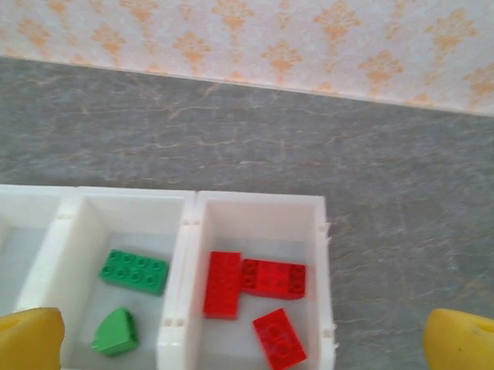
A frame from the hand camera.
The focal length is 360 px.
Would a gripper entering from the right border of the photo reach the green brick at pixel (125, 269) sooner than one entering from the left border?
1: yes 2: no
2: no

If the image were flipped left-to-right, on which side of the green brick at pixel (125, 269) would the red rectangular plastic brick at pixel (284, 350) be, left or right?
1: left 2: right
1: left

